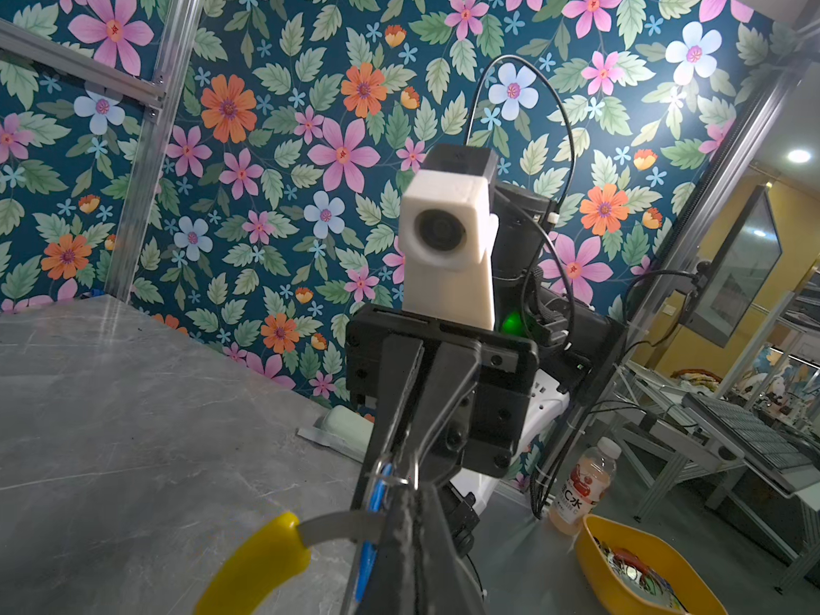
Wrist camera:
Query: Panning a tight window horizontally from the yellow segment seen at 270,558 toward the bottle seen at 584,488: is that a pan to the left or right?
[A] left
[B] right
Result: [B]
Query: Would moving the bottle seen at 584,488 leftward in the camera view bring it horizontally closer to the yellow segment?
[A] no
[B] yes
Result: [B]
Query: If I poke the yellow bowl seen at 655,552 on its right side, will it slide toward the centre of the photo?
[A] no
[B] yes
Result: [B]
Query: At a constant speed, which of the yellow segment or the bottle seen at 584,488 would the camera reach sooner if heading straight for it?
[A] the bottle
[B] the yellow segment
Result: [B]
